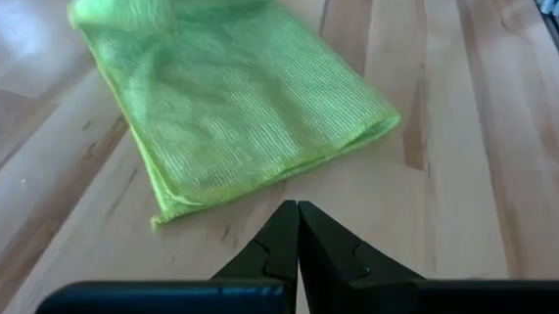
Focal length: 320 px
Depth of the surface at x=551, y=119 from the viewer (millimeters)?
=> 246mm.
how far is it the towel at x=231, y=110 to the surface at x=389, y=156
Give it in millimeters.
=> 102mm.
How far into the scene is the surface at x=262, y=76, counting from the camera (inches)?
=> 8.4in.
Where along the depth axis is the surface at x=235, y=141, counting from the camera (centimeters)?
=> 18.0cm.
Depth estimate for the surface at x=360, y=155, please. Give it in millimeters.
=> 196mm.
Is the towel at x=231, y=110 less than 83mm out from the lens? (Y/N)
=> N.
